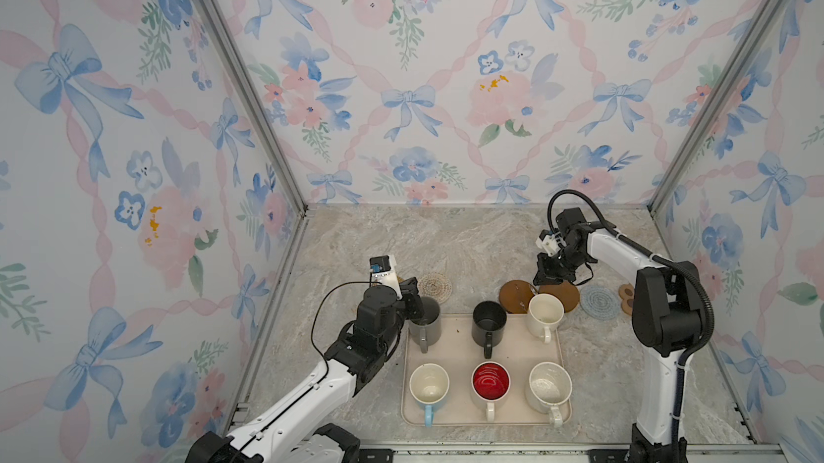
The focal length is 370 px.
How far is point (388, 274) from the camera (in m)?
0.723
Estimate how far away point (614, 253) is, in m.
0.687
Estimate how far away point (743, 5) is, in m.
0.809
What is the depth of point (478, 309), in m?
0.884
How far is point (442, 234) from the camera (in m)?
1.161
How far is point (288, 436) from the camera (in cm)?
46.2
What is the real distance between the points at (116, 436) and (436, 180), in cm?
92.1
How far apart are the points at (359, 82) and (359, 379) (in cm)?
72.9
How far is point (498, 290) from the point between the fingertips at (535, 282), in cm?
10.2
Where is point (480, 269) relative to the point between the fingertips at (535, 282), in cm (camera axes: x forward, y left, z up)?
7.3, 14.4, 3.3
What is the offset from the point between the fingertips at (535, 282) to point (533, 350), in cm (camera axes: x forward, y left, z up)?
-8.6, 2.2, -15.9
